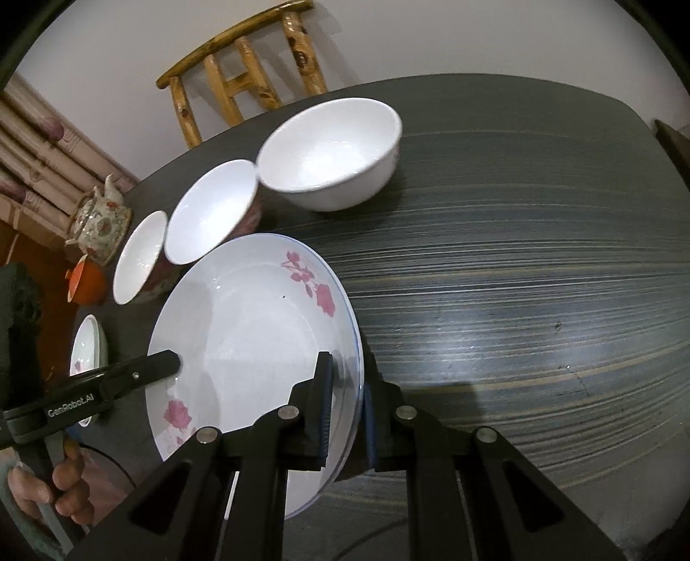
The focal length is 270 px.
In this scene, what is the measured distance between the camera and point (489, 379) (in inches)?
5.50

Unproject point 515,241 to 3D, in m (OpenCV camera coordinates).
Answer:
(0.125, -0.037, 0.162)

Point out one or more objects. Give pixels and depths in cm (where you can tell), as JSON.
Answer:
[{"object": "wooden chair", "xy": [242, 82], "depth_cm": 39.3}, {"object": "flowered teapot", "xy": [99, 225]}, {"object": "orange pot", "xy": [86, 285]}]

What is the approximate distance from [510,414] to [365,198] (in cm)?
17.6

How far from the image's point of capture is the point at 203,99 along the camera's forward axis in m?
0.478

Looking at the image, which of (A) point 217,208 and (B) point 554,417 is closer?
(B) point 554,417

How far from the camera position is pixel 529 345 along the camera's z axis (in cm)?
13.7

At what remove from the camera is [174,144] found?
608 mm

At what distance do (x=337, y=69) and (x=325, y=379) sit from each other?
0.594m

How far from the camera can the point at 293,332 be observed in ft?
0.477

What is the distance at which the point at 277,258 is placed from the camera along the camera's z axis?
14.8 cm

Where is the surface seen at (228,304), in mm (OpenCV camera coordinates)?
(-77, 8, 166)

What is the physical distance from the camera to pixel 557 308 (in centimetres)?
13.7

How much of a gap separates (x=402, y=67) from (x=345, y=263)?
1.605 feet

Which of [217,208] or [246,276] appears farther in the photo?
[217,208]

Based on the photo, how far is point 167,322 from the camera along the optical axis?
166mm

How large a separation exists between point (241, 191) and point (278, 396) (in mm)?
186

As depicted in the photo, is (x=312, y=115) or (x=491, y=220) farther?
(x=312, y=115)
